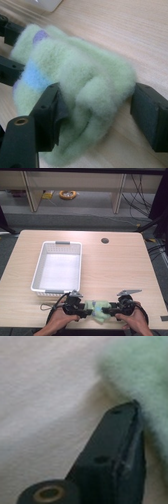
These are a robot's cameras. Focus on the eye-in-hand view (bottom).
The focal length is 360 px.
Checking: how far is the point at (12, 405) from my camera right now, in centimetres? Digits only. 11.2
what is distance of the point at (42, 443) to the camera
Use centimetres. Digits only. 10.9
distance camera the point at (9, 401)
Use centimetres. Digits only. 11.2
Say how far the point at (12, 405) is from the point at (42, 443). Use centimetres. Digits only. 1.4
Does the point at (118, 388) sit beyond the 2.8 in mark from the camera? yes
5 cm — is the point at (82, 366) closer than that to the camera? no
